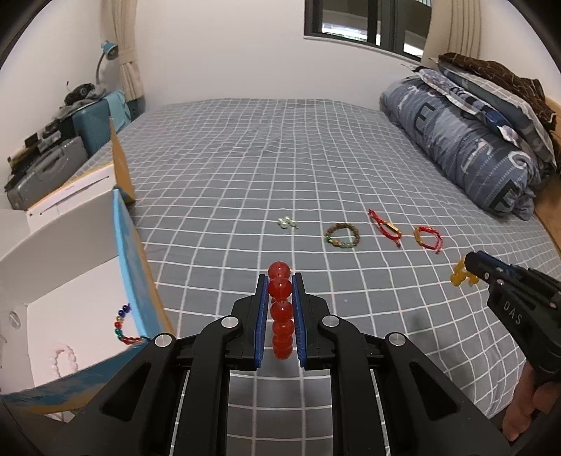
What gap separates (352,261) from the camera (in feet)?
1.033

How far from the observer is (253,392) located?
0.178 metres

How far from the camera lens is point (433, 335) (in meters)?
0.216

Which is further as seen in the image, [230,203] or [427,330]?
[230,203]

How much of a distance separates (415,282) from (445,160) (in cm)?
59.2

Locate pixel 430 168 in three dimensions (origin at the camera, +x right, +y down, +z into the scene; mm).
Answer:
(572, -231, 642)

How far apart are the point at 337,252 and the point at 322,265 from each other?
1.57 inches

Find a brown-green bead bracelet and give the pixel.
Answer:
[342, 237]

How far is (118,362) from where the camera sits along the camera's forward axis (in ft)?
0.299

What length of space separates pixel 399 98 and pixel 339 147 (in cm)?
52.0

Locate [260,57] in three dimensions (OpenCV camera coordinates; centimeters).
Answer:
(-9.5, -89.8, 85.5)

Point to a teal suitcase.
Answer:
(95, 123)

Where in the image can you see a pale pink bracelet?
(65,358)

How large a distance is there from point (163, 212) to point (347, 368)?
1.399 feet

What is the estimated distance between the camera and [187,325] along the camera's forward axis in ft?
0.765

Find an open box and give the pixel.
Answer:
(130, 246)

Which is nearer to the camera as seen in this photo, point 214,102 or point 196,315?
point 196,315

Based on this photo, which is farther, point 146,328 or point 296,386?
point 296,386

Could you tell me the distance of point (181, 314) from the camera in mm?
243

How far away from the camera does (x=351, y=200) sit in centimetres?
44.4

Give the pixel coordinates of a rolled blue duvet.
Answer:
(466,147)

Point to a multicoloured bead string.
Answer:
(123, 326)

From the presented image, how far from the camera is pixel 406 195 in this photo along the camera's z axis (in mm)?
477
